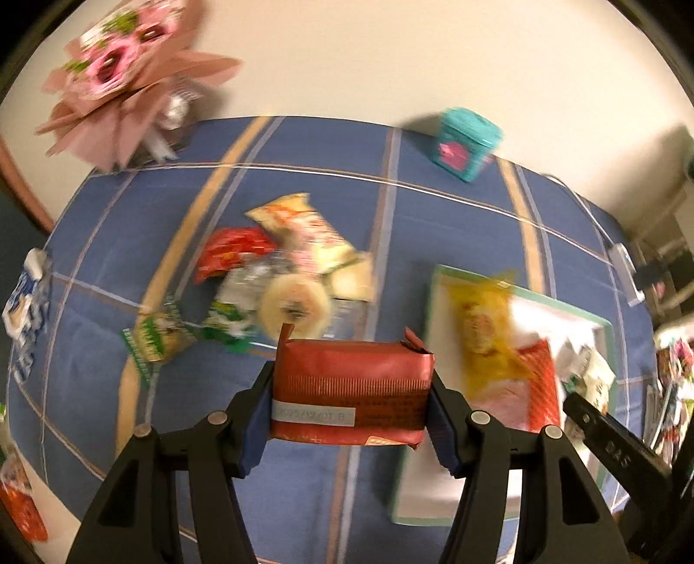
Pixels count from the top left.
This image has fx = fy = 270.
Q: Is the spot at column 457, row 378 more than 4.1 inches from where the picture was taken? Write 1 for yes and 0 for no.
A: 1
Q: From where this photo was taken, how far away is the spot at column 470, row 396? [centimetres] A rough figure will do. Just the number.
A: 21
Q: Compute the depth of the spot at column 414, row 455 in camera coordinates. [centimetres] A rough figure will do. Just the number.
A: 20
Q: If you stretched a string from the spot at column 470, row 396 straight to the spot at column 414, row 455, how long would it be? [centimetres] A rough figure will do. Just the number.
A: 7
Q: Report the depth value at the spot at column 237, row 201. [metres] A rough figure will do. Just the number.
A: 0.29
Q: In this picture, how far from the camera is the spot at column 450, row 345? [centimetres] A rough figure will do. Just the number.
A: 24
